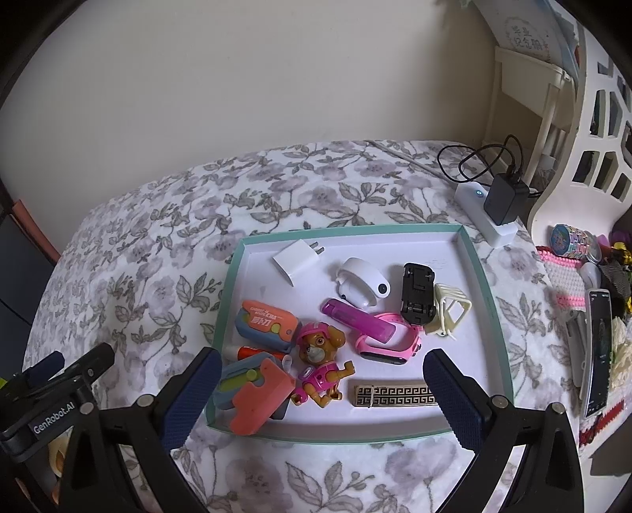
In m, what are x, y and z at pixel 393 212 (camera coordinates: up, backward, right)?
(0.096, -0.335, 0.106)

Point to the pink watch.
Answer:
(391,343)

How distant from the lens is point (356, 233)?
0.29 m

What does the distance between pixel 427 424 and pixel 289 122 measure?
23.12 inches

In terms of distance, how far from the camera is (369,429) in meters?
0.19

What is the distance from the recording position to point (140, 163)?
514 mm

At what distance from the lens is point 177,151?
19.77 inches

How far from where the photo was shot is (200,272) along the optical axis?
32.2 centimetres

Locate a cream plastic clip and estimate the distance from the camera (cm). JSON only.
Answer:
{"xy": [452, 311], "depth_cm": 23.9}

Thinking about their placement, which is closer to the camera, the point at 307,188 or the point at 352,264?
the point at 352,264

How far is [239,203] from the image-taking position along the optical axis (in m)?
0.39

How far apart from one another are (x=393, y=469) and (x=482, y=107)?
70.8 centimetres

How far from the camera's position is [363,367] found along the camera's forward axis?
223 mm

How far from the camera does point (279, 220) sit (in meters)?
0.35

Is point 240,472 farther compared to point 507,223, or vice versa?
point 507,223

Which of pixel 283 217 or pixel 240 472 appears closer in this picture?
pixel 240 472

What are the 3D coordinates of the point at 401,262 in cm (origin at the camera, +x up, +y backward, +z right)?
(1.9, -28.3, 9.7)

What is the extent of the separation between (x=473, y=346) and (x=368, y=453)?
0.496 feet

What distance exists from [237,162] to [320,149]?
19.1 cm
